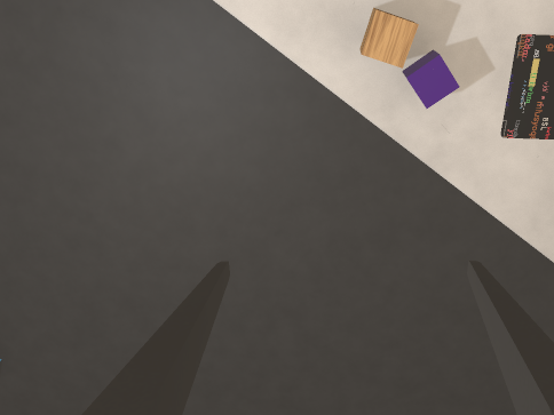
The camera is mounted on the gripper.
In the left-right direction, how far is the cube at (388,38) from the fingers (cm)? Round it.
Right 3 centimetres.
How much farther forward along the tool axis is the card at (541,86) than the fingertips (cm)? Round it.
Approximately 30 centimetres.
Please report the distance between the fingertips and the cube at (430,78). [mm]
Approximately 280 millimetres.
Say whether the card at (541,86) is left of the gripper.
No.
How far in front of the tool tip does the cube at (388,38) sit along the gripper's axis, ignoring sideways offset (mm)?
Approximately 269 millimetres.
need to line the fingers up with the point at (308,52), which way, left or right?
Left.
